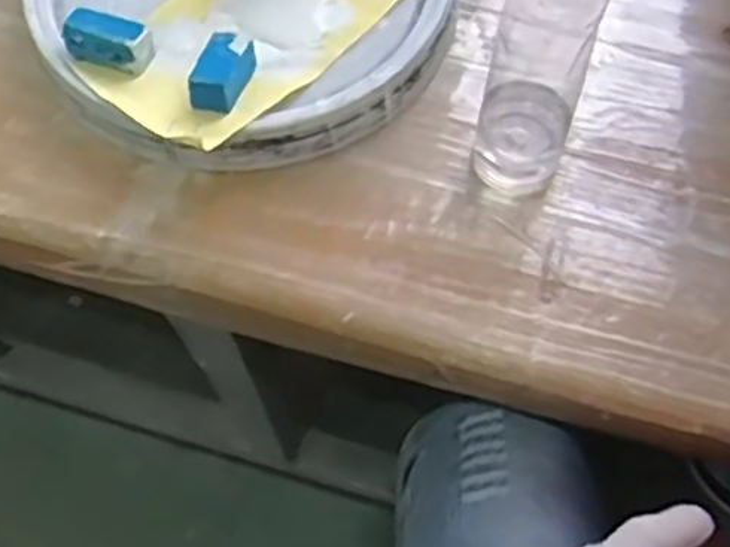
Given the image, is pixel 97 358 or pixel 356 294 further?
pixel 97 358

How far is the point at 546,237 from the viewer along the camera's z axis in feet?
1.700

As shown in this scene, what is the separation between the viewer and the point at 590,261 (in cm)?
50.9

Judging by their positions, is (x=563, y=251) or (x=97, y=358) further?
(x=97, y=358)

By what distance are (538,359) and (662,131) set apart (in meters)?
0.186

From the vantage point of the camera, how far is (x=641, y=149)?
1.788 feet

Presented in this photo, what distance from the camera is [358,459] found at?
3.253 ft

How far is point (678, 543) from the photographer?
43.4cm

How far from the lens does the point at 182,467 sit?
114.9cm

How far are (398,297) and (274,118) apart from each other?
135mm

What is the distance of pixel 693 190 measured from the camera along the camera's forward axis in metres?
0.526

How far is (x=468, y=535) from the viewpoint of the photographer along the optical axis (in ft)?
1.694

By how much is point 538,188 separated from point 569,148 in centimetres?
3.6

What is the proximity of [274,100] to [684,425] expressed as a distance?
30.8 centimetres

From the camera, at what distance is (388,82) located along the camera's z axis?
52.9cm

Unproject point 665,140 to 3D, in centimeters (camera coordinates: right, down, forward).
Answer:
(19.8, -8.8, 54.8)

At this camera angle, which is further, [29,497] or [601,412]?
[29,497]

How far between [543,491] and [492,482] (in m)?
0.031

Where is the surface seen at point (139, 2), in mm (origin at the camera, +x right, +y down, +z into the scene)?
(-158, -190, 581)

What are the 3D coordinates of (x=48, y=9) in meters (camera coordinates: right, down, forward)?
(-0.214, -0.179, 0.563)

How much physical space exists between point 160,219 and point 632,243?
0.956ft

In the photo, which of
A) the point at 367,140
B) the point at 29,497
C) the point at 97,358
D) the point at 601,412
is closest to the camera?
the point at 601,412

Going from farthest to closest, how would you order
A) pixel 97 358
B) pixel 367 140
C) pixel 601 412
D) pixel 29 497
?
pixel 29 497
pixel 97 358
pixel 367 140
pixel 601 412
